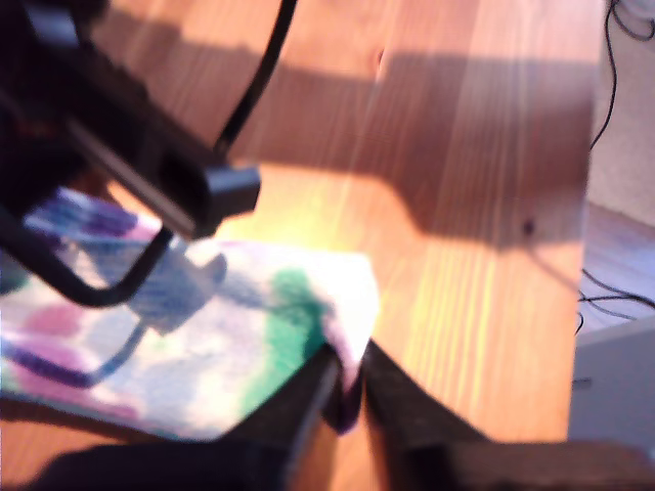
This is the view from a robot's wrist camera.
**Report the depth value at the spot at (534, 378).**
21.9cm

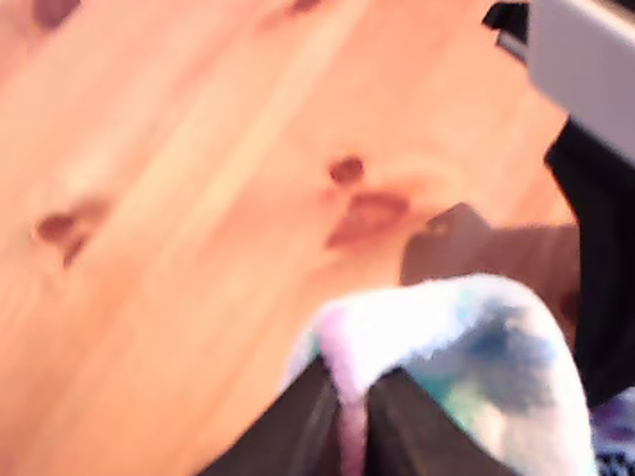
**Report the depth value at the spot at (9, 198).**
36.6cm

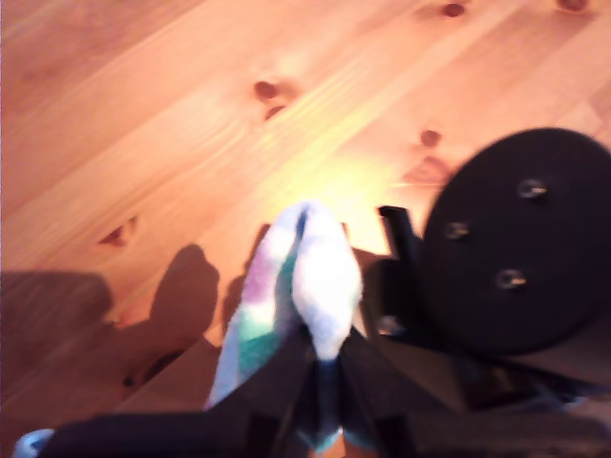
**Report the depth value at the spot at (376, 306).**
14.4cm

